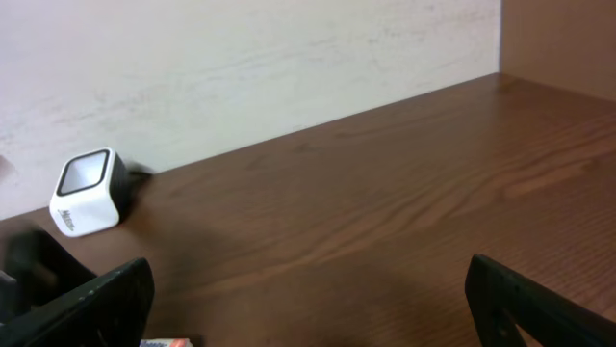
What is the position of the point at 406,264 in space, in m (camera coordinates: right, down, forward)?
(0.094, 0.085, 0.288)

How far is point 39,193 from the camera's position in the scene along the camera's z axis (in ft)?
1.86

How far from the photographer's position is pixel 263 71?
54.7 centimetres

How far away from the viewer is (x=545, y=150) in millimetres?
383

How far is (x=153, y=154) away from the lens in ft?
1.88

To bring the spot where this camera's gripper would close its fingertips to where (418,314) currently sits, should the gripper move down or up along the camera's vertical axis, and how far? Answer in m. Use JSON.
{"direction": "down", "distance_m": 0.078}

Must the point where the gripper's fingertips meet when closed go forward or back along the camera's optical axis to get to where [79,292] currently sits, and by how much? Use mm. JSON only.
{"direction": "back", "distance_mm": 22}

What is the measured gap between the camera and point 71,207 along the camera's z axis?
436mm

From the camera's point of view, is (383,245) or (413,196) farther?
(413,196)

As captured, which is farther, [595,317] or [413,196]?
[413,196]

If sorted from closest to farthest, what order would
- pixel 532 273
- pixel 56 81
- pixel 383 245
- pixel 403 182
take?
pixel 532 273, pixel 383 245, pixel 403 182, pixel 56 81

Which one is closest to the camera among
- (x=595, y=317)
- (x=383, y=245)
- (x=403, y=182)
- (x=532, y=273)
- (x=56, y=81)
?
(x=595, y=317)

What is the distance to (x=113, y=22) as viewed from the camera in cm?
47.0

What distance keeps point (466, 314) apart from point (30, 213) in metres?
0.71

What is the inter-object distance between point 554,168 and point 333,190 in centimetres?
25.6

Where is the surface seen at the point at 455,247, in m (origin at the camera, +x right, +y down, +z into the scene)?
(0.141, 0.070, 0.291)

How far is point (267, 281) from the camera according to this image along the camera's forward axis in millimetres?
309

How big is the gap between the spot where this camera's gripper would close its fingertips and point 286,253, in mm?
248

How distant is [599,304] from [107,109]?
653 millimetres

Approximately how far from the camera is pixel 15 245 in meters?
0.16

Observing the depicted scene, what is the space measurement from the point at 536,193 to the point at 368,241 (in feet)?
0.61

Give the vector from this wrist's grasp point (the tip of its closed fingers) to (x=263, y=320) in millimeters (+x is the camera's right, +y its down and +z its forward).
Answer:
(-37, 95, 178)

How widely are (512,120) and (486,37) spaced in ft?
0.78

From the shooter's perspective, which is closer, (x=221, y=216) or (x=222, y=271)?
(x=222, y=271)

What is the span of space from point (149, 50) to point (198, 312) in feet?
1.35

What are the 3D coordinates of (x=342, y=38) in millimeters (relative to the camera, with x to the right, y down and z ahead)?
(65, -236, 548)

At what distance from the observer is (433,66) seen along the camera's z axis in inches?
23.87
